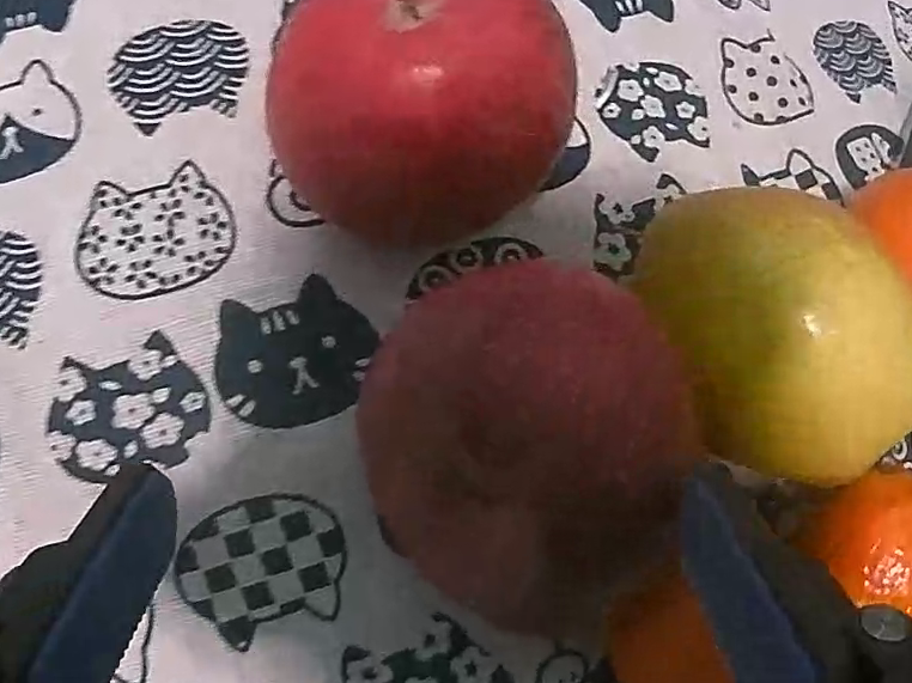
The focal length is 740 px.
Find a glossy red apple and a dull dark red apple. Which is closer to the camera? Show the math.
Glossy red apple: at (423, 89), depth ~ 14.4 cm
Dull dark red apple: at (526, 441), depth ~ 11.7 cm
Comparison: 11.7 < 14.4
Answer: dull dark red apple
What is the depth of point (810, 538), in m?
0.149
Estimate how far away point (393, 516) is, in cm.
13.5
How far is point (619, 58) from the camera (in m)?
0.222
